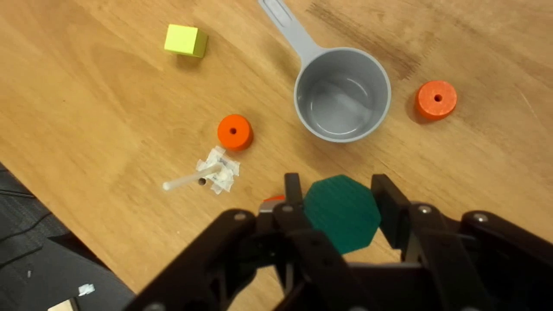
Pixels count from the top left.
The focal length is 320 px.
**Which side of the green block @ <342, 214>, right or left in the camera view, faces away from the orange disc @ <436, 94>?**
left

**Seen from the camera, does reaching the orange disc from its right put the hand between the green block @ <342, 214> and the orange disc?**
no

